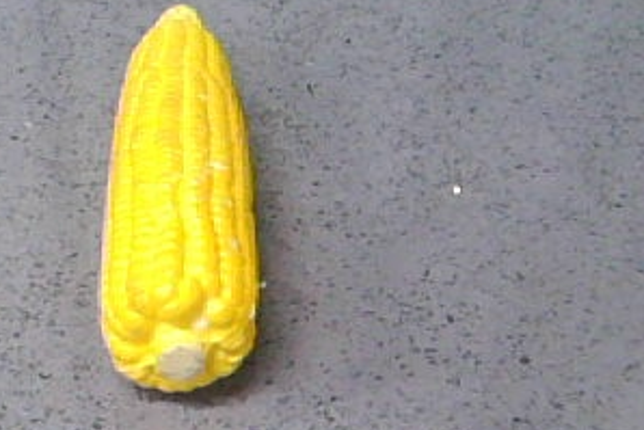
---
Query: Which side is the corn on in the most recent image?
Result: left
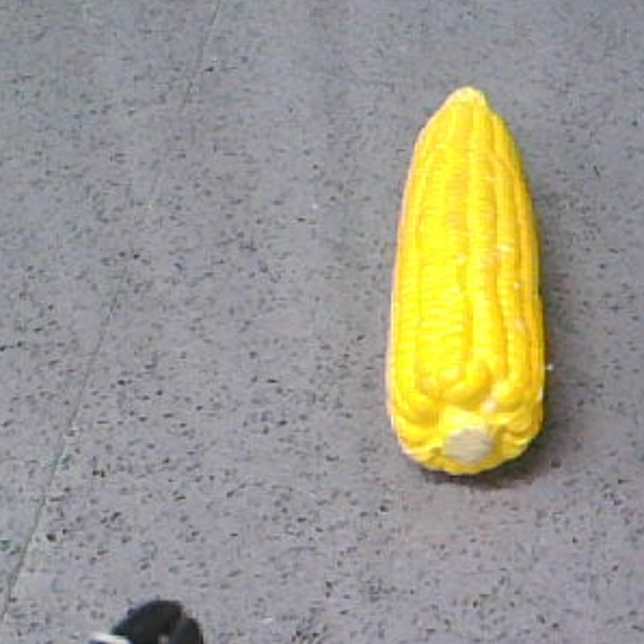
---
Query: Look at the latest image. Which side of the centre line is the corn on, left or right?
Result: right
